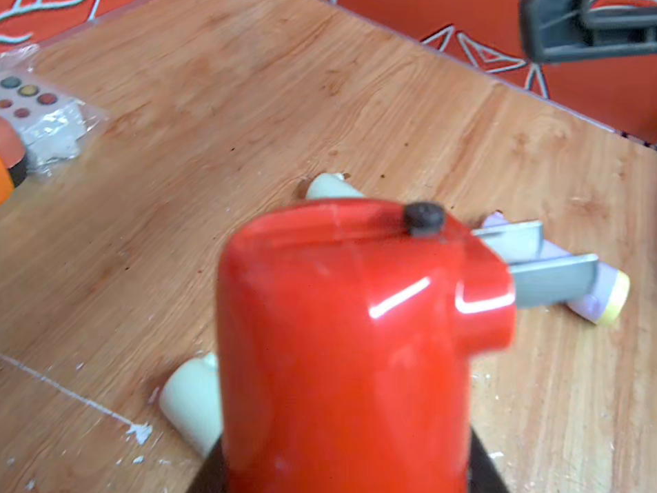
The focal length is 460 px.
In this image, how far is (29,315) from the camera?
0.335m

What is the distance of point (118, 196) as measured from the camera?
403mm

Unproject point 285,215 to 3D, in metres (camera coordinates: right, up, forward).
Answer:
(-0.007, 0.005, 0.073)

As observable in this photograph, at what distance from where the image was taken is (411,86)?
56.5 cm

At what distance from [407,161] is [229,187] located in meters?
0.186

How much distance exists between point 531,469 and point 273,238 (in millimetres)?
324

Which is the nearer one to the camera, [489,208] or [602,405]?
[602,405]

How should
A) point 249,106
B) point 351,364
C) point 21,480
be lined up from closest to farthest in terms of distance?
point 351,364 → point 21,480 → point 249,106

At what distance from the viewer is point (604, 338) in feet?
1.280

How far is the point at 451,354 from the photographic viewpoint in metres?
0.063

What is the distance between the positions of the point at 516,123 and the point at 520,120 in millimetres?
10

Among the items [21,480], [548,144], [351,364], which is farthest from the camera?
[548,144]

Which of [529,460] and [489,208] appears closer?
[529,460]

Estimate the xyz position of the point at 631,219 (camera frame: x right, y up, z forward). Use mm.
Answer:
(322, 28, 478)

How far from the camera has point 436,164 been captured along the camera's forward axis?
48.6cm

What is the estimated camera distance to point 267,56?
21.94 inches

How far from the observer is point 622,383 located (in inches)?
14.49

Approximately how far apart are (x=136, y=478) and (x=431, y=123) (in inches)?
16.52

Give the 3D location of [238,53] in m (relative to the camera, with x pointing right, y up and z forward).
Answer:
(-0.111, 0.226, 0.553)

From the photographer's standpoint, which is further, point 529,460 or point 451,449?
point 529,460

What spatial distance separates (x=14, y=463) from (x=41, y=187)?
0.666 ft

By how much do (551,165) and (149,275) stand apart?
0.430 meters

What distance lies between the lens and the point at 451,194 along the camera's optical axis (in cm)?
46.3
